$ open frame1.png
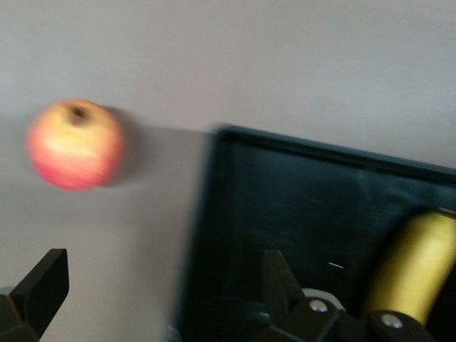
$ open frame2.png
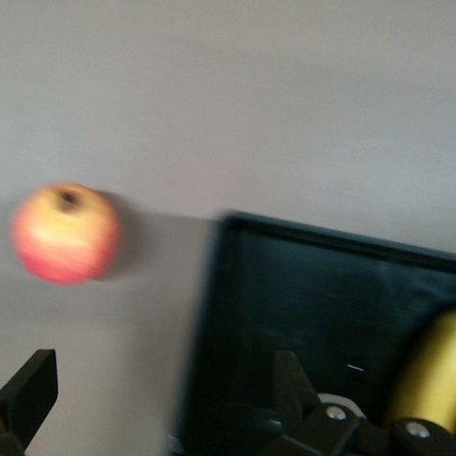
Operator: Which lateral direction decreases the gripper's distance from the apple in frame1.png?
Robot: left
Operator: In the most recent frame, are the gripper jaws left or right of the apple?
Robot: right
